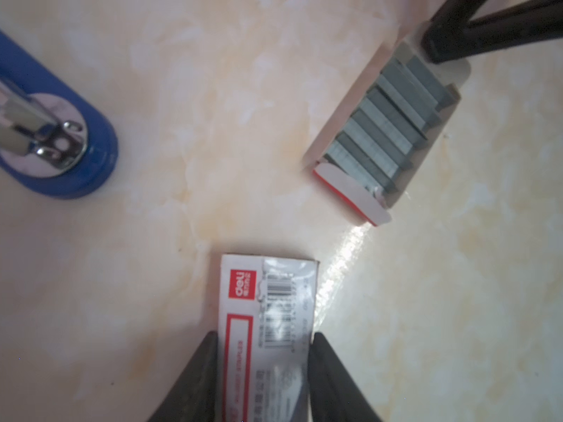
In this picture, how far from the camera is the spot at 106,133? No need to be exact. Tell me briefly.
It's 86 mm away.

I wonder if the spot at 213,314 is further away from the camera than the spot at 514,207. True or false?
False

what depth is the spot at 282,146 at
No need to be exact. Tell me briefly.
Roughly 107 mm.

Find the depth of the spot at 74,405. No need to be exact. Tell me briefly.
Somewhere near 83 mm.

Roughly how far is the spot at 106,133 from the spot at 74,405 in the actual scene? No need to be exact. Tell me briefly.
About 98 mm.

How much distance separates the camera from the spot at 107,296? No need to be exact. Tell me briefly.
The camera is 88 mm from the spot at 107,296.

